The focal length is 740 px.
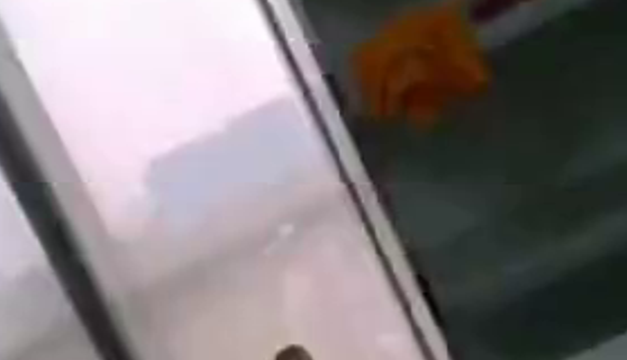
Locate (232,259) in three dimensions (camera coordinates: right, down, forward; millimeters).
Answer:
(-196, 194, 1772)

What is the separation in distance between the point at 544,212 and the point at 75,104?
1.078 meters

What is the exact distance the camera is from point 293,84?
173.7 centimetres

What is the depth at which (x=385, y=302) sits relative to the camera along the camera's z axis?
5.812ft

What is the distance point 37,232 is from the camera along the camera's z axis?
176.5 centimetres

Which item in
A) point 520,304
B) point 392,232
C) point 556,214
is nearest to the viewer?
point 392,232

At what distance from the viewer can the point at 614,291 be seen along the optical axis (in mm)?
1541

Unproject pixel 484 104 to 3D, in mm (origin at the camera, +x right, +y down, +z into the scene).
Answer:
(340, -145, 1544)

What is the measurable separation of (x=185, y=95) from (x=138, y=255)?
0.397 metres

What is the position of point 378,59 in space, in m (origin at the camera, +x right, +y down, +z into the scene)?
(0.096, -0.177, 1.158)

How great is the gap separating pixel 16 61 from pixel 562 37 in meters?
1.207

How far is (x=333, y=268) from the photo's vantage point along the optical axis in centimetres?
176.6

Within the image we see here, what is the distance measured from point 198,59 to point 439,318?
0.930 metres

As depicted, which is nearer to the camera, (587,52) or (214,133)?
(587,52)

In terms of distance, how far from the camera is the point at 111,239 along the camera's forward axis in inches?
69.89

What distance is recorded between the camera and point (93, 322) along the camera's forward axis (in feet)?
5.801

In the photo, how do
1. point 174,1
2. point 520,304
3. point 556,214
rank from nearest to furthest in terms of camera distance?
point 556,214 < point 520,304 < point 174,1

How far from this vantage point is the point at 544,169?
155.5 centimetres

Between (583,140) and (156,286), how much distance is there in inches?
39.89

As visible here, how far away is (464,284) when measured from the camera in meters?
1.226

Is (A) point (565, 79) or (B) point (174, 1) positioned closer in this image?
(A) point (565, 79)

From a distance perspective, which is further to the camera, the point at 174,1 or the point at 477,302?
the point at 174,1

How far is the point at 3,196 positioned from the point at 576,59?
52.36 inches
